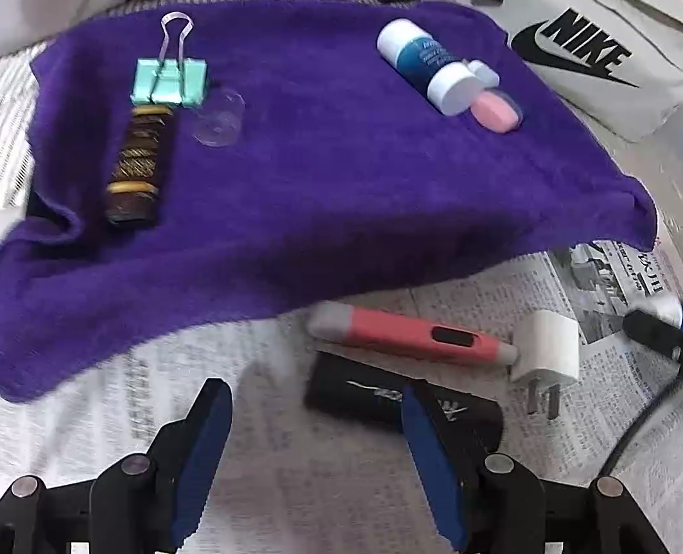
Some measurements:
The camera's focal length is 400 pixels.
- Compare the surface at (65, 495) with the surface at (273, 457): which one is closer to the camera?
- the surface at (65, 495)
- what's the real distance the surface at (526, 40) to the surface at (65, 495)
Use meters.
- ~0.423m
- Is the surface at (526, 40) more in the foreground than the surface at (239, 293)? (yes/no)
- no
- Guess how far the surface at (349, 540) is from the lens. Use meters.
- ~0.114m
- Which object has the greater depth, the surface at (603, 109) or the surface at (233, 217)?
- the surface at (603, 109)
